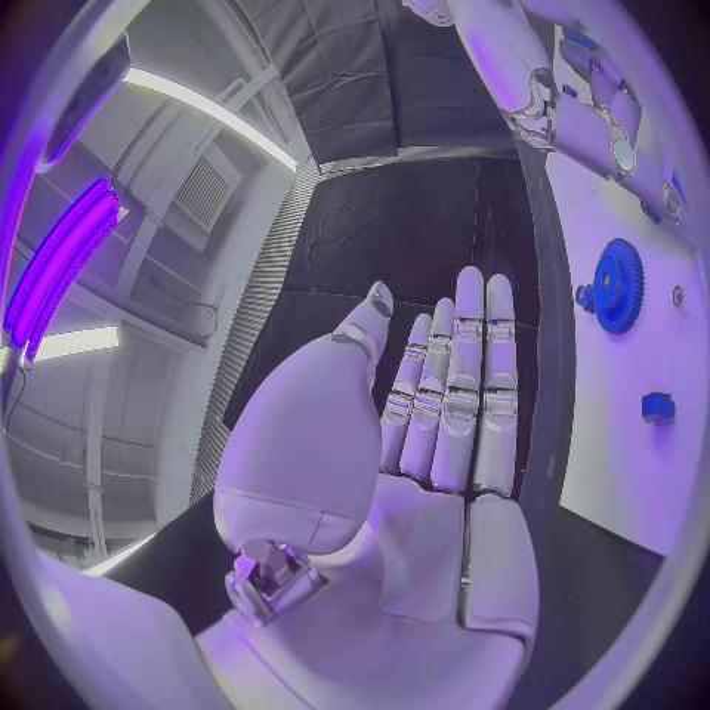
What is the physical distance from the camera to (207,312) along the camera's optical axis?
56.22 inches

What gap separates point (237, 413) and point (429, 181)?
1.436 m

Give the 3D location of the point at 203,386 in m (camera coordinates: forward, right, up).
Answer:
(1.320, -1.240, -0.183)

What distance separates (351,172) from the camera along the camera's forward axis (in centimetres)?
113.1

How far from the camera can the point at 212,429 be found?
119.3 cm

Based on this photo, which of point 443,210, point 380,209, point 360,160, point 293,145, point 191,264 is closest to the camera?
point 443,210

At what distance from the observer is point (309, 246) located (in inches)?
44.32

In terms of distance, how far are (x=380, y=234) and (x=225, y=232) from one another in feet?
5.019

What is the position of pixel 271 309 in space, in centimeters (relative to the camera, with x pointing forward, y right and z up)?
(115.2, -53.4, 23.9)

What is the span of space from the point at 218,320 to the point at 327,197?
1142 millimetres

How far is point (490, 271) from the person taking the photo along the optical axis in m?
0.602

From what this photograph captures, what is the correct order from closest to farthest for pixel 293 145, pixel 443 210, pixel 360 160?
pixel 443 210 → pixel 360 160 → pixel 293 145

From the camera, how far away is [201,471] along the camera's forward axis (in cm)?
116.2

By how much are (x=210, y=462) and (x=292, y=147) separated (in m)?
2.559

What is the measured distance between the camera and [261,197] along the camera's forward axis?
1.555m

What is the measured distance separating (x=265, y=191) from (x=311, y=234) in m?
0.990

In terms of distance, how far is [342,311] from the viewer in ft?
2.917

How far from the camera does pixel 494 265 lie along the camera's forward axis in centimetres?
59.7

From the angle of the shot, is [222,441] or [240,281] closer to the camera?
[222,441]

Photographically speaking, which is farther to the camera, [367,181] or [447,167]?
[367,181]

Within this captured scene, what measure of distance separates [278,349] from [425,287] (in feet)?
2.522

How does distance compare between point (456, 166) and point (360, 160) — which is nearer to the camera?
point (456, 166)

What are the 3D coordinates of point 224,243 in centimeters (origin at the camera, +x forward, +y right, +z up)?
(147.4, -122.0, 83.9)
